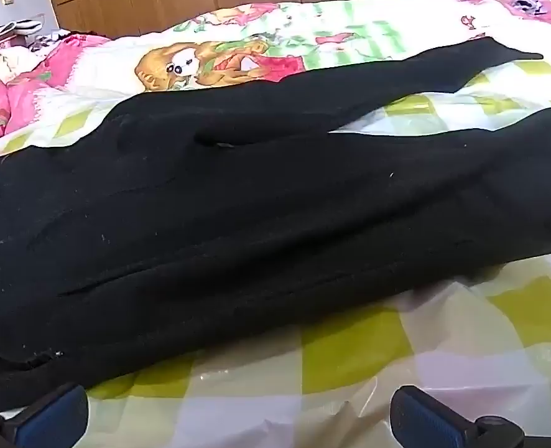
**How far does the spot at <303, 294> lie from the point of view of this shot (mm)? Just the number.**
263

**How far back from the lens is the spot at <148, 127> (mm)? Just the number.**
459

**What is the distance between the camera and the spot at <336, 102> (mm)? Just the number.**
518

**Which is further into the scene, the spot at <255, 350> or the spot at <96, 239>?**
spot at <96, 239>

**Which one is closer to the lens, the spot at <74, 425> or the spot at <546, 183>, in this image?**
spot at <74, 425>

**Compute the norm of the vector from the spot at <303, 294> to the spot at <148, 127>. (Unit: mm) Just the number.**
281

